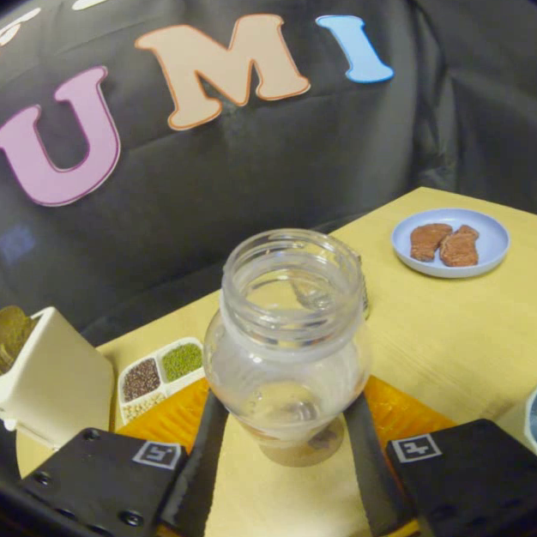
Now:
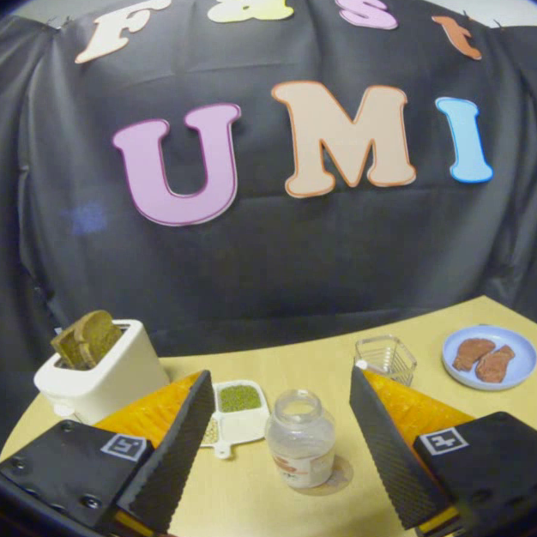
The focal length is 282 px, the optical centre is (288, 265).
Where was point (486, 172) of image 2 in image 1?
[386, 72]
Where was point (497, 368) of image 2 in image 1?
[464, 250]
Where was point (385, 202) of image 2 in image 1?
[284, 116]
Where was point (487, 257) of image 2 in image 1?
[412, 151]
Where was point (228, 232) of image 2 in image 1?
[125, 189]
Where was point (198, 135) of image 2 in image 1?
[70, 105]
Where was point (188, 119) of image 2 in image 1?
[57, 95]
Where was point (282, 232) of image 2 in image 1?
[179, 172]
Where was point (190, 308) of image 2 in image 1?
[116, 283]
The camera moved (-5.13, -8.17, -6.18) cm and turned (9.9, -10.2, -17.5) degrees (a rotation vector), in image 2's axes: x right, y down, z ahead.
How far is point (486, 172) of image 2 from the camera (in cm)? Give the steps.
In image 1: (386, 72)
Lens distortion: too large to triangulate
Estimated depth ≈ 68.6 cm
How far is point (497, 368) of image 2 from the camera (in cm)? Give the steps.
In image 1: (464, 250)
Lens distortion: too large to triangulate
Estimated depth ≈ 38.4 cm
